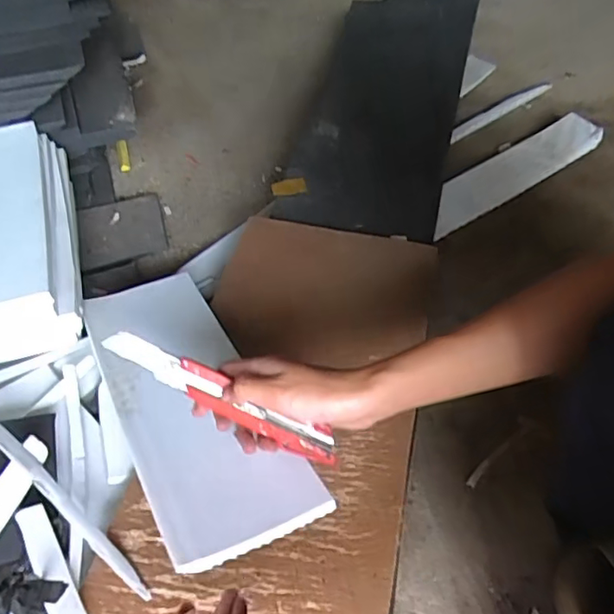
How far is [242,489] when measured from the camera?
406 mm

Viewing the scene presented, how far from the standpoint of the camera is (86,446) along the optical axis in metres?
0.499

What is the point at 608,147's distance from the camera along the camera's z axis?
3.005 feet

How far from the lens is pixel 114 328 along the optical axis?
551mm

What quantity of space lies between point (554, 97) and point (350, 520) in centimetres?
91.1

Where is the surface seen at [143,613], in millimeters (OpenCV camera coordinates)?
(-119, 223, 407)

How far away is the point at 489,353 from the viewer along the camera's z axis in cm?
37.7

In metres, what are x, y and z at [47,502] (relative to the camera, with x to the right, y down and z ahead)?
(-0.202, 0.153, 0.435)

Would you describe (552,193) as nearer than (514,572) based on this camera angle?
No

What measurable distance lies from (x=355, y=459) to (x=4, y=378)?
0.340 metres

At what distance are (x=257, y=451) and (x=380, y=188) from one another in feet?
1.522

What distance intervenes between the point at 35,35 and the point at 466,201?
0.584 meters

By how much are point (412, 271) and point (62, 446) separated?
1.252ft

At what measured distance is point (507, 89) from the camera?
3.411ft

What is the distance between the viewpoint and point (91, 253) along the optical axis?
0.700m

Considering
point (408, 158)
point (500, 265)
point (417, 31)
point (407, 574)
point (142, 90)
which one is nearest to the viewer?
point (407, 574)

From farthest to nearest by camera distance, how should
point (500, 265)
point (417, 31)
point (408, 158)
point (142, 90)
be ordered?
point (417, 31)
point (142, 90)
point (408, 158)
point (500, 265)

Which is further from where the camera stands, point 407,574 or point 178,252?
point 178,252

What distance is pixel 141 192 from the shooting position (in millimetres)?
810

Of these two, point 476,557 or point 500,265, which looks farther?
point 500,265

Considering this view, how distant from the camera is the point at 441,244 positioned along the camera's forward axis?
0.754 metres

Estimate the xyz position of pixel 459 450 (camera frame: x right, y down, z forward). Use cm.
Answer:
(15.6, 14.6, 56.9)

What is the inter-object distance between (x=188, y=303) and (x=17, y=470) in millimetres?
219
